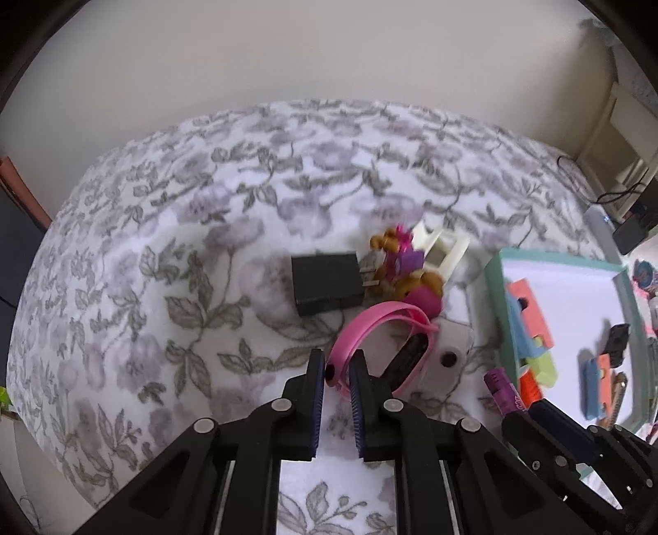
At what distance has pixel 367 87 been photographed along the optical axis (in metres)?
0.344

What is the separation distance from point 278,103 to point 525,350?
1.683 ft

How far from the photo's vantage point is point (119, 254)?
23.8cm

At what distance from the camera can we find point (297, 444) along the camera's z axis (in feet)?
0.222

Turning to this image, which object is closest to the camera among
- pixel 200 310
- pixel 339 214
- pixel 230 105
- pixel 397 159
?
pixel 200 310

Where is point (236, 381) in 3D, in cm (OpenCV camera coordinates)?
(-7.6, 7.1, 17.8)

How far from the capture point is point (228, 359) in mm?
185

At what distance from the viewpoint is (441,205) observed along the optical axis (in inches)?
9.59

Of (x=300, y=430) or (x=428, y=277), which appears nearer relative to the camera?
(x=300, y=430)

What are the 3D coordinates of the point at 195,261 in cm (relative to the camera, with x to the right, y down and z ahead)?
(-13.7, -2.7, 22.5)

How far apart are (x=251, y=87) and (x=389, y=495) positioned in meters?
0.609

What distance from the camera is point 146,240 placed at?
240mm

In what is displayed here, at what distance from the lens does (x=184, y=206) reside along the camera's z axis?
25.1cm

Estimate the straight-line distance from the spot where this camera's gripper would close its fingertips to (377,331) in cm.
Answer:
7.1

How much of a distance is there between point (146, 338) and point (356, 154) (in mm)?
312

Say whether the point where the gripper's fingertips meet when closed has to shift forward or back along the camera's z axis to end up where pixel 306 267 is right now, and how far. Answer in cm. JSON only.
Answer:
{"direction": "forward", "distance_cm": 5.5}

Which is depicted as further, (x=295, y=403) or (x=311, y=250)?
(x=311, y=250)

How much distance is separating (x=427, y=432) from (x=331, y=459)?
0.122 m

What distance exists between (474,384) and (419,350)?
0.073 meters

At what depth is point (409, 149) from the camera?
0.287m

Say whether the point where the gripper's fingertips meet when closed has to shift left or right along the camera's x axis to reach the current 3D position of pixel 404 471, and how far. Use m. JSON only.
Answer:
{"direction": "right", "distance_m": 0.019}

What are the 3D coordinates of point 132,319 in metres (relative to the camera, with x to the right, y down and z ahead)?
(-0.209, 0.031, 0.200)

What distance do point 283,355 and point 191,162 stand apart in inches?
12.75

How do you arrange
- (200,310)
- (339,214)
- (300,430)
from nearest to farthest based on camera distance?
(300,430)
(200,310)
(339,214)

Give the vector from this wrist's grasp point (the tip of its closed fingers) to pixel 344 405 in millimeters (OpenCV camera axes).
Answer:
(8, 49, 39)

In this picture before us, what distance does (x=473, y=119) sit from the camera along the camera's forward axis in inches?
13.50

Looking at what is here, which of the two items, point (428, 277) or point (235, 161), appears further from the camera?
point (235, 161)
